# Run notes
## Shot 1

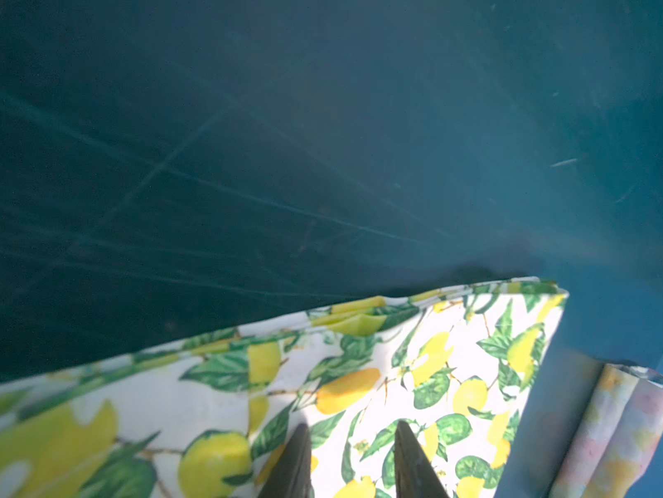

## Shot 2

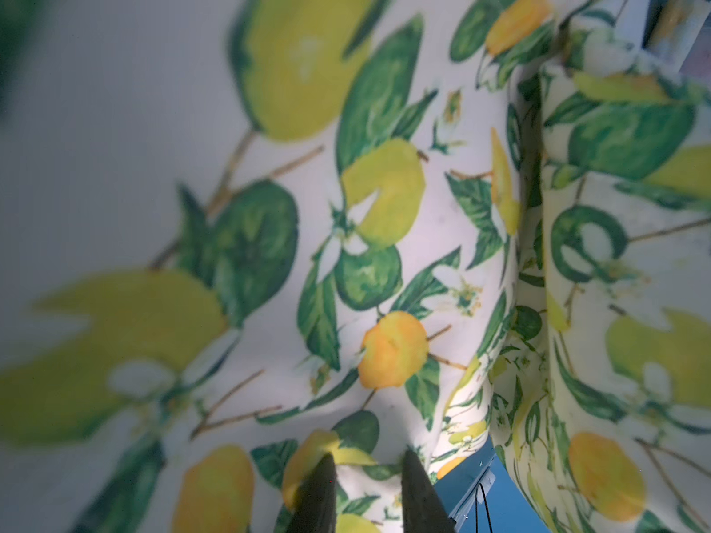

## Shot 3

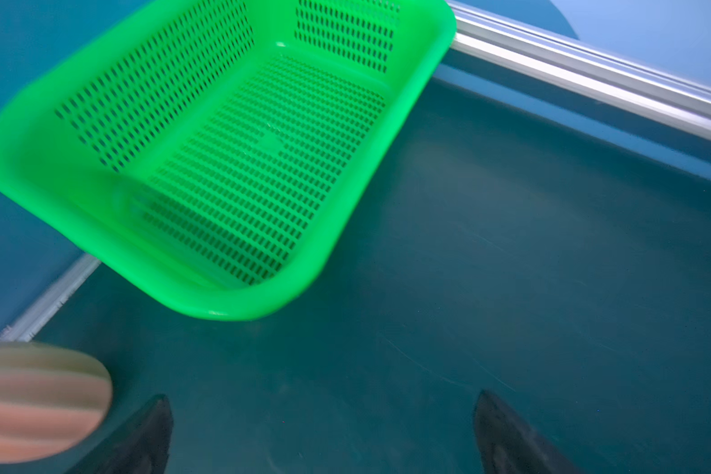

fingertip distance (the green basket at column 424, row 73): 23 centimeters
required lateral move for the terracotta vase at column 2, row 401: Left
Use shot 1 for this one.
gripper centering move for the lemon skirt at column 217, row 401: Left by 3 centimeters, up by 3 centimeters
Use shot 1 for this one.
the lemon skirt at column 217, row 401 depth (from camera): 7 centimeters
